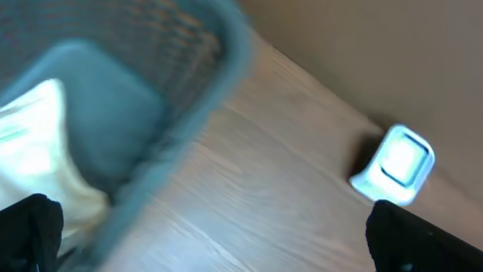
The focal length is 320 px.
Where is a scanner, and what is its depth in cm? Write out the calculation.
Location: (395, 163)
Edge pixels: (373, 200), (422, 138)
Span in pixels = √((422 − 373)² + (200 − 138)²) = 79 px
Actual span ≈ 14.1 cm
Distance from the camera = focal length × actual span ÷ span in pixels = 320 × 14.1 ÷ 79 = 57.1 cm
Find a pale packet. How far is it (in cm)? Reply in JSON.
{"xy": [25, 153], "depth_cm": 42.6}
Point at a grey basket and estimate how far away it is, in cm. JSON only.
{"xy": [189, 69], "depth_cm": 42.3}
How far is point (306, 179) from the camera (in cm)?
58.5
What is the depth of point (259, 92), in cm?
62.6
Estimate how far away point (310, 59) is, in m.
0.67
